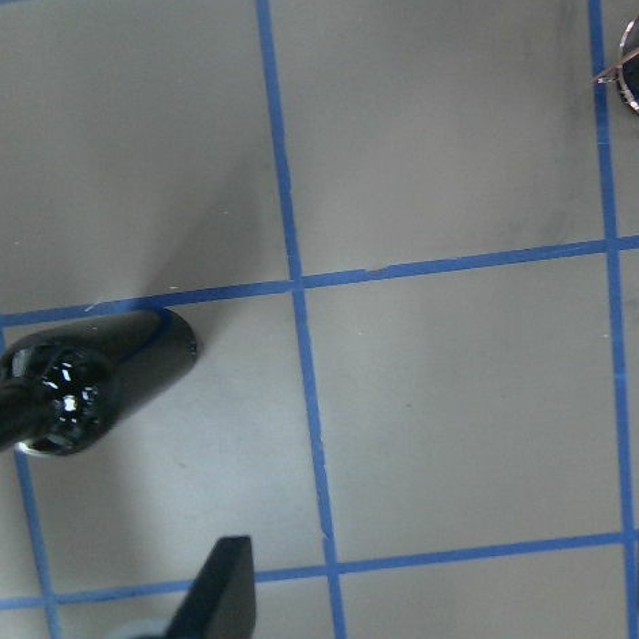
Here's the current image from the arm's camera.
Query: To line the hand up with the bottle at column 63, row 384, how far left or right, and how far up or down?
Result: Left by 187 mm, up by 5 mm.
Query: Is the bottle at column 63, row 384 beyond where the jaws end up after a 300 mm advance along their pointing direction?
Result: No.
